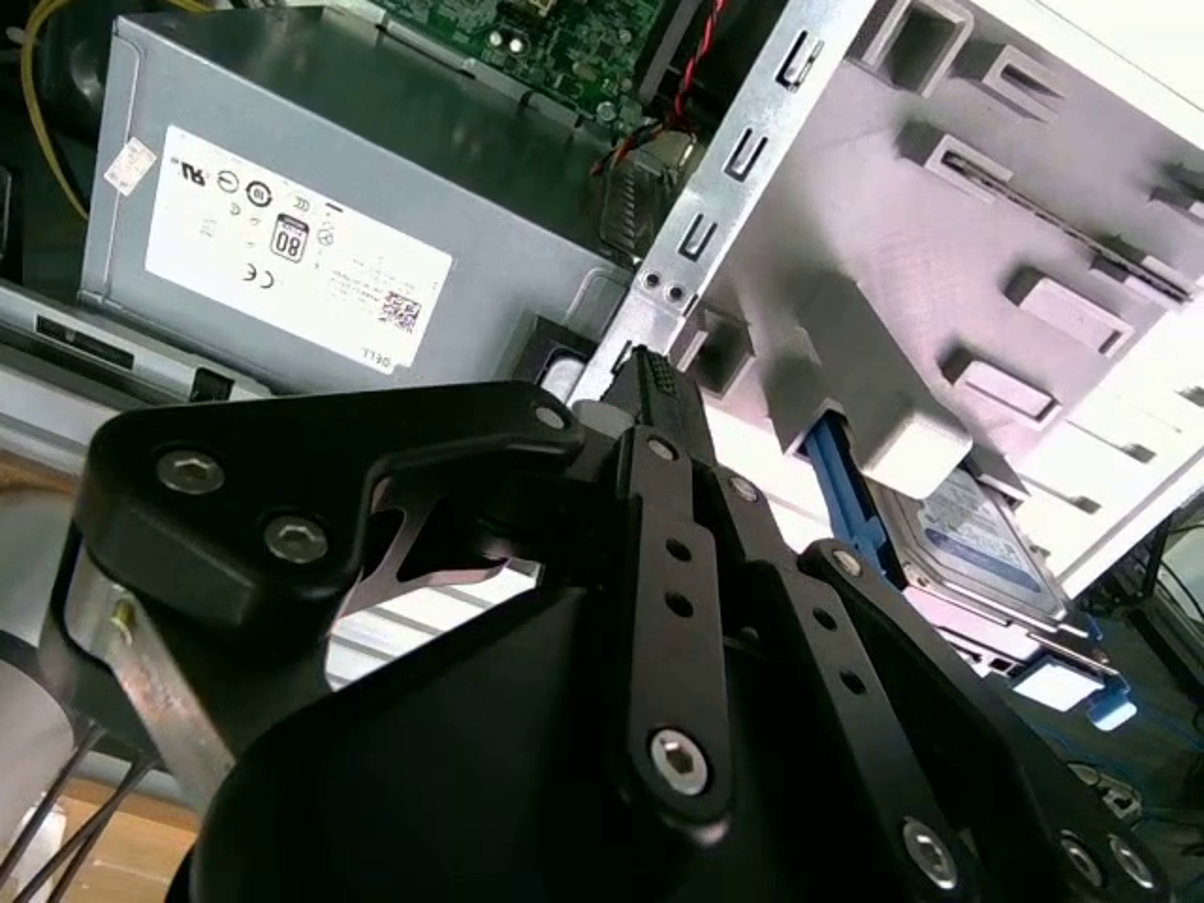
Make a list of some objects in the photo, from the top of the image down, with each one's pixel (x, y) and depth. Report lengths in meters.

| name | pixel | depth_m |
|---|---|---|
| red black twisted wire | [642, 138] | 0.239 |
| hard drive | [960, 554] | 0.293 |

